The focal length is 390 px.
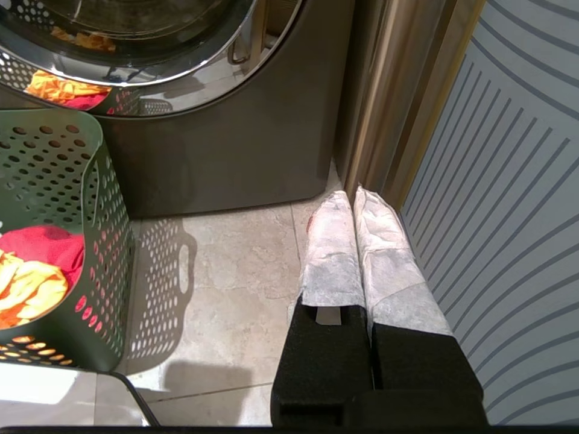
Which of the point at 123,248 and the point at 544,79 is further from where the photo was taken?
the point at 123,248

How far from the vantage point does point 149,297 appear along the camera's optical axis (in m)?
0.794

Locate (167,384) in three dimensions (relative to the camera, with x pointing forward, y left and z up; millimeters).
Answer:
(699, 212, -293)

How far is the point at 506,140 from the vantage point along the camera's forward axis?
20.9cm

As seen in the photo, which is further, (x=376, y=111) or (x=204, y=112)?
(x=204, y=112)

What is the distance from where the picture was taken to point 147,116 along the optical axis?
2.168 feet

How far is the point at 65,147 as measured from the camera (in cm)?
69.3

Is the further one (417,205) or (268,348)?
(268,348)

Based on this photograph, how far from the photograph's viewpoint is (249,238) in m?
0.879

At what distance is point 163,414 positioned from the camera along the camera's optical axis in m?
0.665

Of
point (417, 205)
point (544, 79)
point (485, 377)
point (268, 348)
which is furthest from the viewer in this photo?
point (268, 348)

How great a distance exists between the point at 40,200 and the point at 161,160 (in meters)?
0.251

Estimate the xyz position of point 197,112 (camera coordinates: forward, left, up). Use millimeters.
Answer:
(671, 153, 176)

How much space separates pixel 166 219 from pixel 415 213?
2.223 feet

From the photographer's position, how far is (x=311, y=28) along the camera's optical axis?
585 millimetres

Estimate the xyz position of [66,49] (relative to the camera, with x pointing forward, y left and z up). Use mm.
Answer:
(579, 316, 240)

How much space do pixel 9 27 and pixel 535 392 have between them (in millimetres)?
701

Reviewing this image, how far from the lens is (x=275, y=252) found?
0.860m

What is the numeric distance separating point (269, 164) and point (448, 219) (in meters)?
0.553

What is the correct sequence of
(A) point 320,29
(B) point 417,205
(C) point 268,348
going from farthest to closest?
1. (C) point 268,348
2. (A) point 320,29
3. (B) point 417,205

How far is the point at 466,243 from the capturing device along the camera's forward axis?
261 mm

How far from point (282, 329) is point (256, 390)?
0.395ft

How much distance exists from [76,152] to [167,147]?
151 millimetres
